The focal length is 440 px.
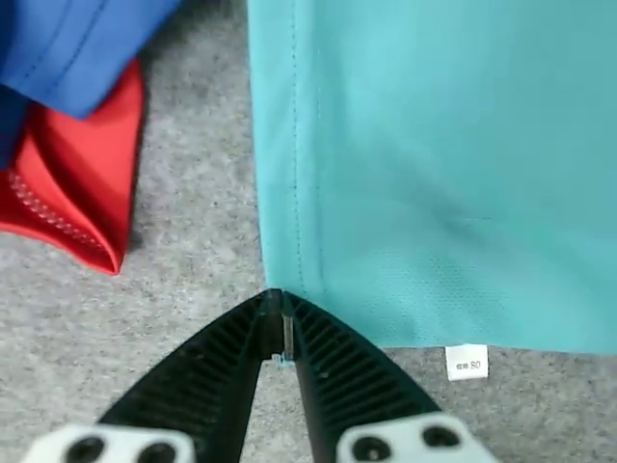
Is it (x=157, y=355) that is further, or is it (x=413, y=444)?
(x=157, y=355)

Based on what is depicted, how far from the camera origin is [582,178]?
0.138m

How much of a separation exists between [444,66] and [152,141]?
9.0 cm

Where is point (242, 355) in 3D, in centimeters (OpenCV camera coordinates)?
(-1.3, 2.9, 10.0)

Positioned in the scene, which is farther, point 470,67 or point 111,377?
point 111,377

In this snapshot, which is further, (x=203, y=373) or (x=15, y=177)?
(x=15, y=177)

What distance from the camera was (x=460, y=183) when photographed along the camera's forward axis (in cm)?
13.6

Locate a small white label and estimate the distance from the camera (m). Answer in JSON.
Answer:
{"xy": [466, 365], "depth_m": 0.172}

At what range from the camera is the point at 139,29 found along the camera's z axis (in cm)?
9.8

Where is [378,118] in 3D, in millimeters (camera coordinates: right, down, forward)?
(24, -32, 129)

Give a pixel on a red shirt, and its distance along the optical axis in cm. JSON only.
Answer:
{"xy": [77, 182], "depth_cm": 13.6}

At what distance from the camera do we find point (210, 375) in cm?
9.3

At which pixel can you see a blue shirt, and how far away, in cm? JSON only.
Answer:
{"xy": [67, 47], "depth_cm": 10.6}

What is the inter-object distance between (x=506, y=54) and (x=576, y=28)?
0.78 inches

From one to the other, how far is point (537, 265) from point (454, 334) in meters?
0.035

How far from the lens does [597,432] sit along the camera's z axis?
7.38 inches

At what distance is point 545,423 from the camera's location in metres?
0.185

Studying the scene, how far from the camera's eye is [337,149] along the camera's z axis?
0.431 ft

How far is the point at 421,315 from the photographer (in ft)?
0.480

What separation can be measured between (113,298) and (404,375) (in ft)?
0.368

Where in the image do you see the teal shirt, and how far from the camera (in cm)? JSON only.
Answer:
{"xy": [434, 164], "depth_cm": 13.4}
